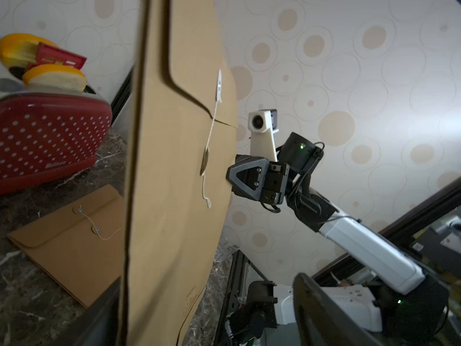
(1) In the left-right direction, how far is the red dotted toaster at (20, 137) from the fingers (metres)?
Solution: left by 0.300
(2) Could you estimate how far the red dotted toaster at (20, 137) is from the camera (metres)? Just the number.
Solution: 0.300
